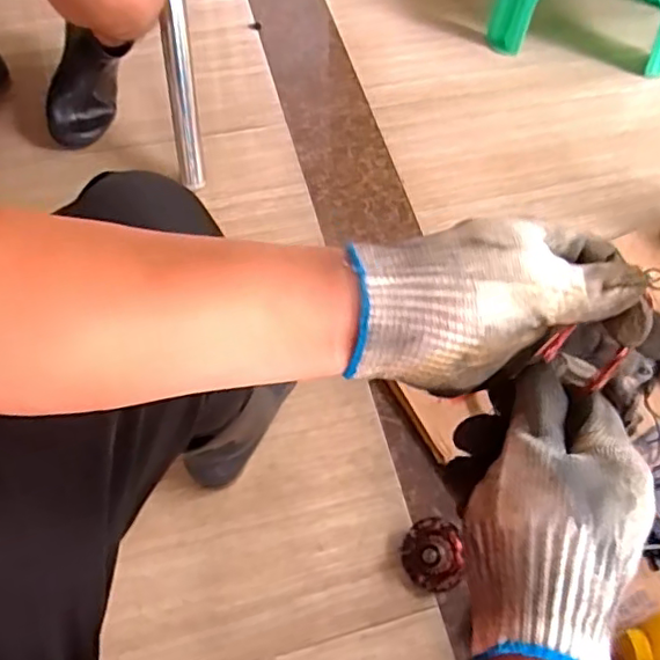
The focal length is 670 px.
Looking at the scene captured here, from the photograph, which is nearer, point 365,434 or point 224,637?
point 224,637

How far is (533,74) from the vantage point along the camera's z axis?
127.8 cm

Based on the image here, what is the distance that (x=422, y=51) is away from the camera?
1308 mm

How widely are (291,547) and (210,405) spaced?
1.011ft

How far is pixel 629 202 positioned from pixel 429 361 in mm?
940

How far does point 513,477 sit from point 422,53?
1200mm

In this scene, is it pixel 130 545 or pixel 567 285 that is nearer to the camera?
pixel 567 285

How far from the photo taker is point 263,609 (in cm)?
74.2

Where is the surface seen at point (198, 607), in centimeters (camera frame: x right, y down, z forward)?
(-14.2, 30.4, 75.1)

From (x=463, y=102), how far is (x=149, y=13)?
681mm

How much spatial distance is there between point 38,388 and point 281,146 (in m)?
0.87

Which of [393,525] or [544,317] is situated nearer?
[544,317]

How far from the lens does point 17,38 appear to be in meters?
1.31

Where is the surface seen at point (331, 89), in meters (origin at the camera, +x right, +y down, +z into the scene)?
(0.005, -0.440, 1.219)

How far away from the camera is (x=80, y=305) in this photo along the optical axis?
294 millimetres

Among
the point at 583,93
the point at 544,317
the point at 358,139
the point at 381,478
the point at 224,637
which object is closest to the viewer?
the point at 544,317

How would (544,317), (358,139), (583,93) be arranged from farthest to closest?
(583,93) → (358,139) → (544,317)

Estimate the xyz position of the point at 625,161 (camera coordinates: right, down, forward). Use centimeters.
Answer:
(52.8, -30.0, 115.2)

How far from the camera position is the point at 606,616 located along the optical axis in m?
0.25

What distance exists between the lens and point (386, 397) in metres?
0.89

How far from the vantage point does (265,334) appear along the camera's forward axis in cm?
30.2

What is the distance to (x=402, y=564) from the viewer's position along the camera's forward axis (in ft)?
2.52

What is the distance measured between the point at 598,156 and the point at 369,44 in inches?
19.50
